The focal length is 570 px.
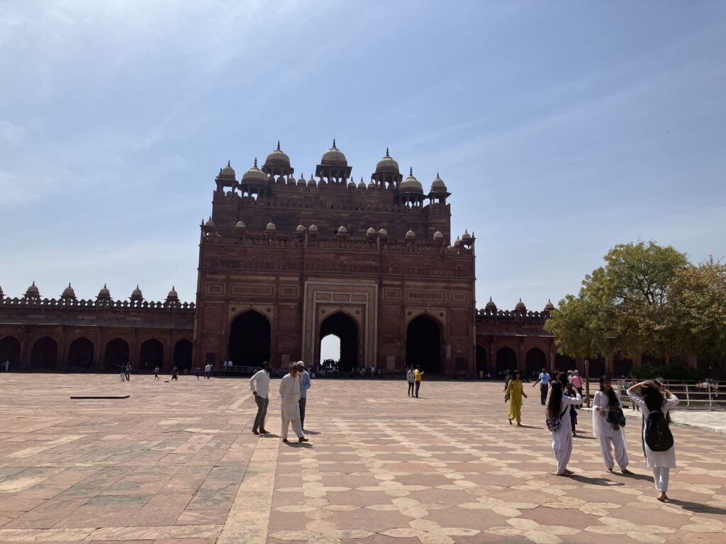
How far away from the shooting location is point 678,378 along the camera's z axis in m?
20.4

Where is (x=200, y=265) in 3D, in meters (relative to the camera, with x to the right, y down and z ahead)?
(-10.37, -0.39, 36.78)

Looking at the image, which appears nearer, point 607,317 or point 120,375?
point 607,317

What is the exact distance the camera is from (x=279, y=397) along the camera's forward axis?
18.1m

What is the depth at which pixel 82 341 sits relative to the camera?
3900 cm

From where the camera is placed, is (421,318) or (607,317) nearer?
(607,317)

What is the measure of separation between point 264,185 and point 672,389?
3422 centimetres

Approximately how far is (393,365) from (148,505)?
106 feet

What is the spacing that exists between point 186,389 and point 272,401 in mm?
5930

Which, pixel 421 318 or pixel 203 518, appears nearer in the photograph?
pixel 203 518

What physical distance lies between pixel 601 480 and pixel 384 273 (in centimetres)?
3164

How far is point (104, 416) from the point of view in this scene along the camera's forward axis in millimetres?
11812

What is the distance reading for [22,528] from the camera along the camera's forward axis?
4.31 meters

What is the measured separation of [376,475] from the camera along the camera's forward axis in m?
6.48

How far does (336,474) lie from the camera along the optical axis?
21.5 feet

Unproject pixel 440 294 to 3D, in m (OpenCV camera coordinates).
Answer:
(5.19, 1.49, 38.41)

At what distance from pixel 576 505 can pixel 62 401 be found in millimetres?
13973

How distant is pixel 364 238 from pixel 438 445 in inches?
1316

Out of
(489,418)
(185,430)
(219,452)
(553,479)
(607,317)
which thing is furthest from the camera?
(607,317)

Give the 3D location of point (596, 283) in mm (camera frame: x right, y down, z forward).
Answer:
(9546, 478, 23469)

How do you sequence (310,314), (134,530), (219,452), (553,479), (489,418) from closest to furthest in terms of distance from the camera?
(134,530), (553,479), (219,452), (489,418), (310,314)

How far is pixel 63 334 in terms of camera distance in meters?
37.4

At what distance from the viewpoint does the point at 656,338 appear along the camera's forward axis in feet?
66.1
